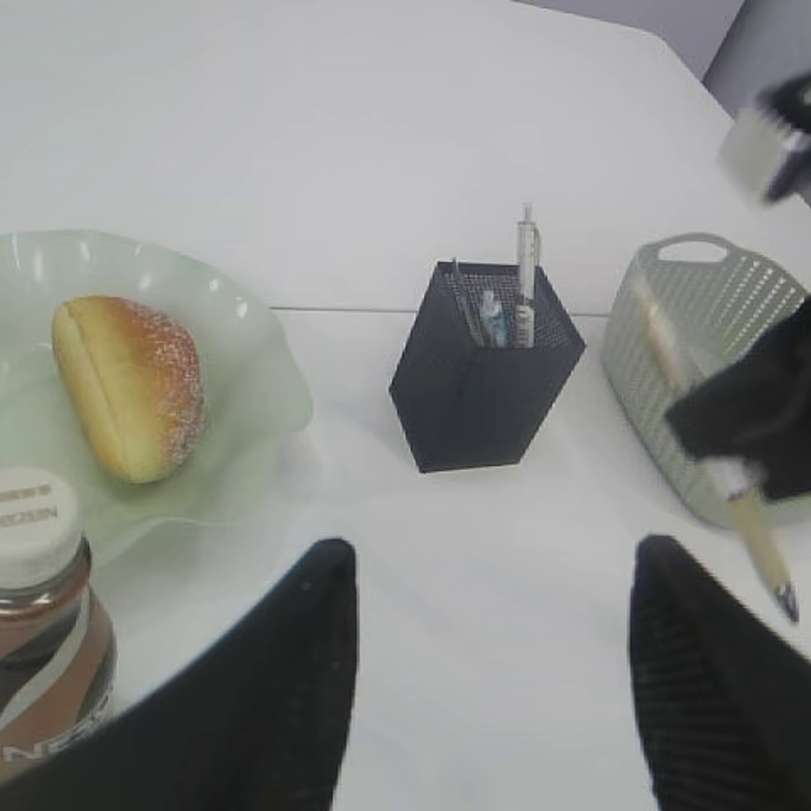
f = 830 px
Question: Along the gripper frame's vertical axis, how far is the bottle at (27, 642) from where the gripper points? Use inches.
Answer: 3.6 inches down

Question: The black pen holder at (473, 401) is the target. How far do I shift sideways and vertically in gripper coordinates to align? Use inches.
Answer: 0.4 inches to the left; 4.2 inches down

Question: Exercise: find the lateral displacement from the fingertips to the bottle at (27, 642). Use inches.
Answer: 5.5 inches to the left

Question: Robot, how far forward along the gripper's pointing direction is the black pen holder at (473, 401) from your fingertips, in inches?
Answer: 12.9 inches

